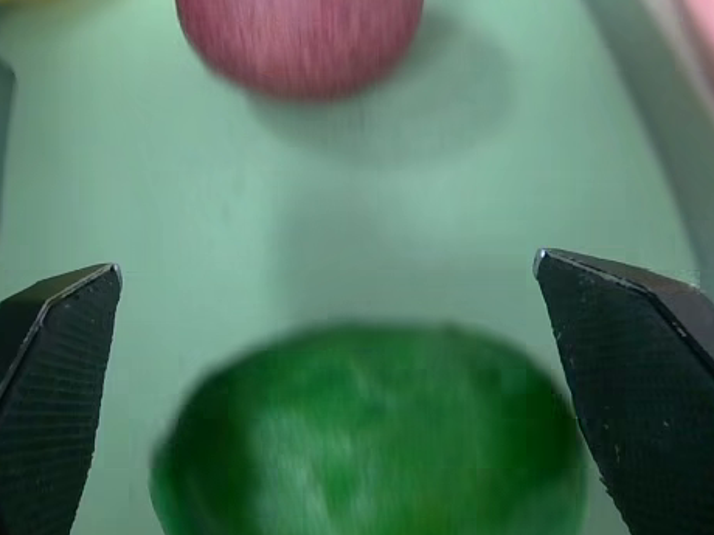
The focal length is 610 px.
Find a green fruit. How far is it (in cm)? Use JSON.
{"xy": [373, 470], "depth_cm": 8.4}
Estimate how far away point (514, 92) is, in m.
0.166
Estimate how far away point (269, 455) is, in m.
0.088
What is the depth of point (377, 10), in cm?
13.8
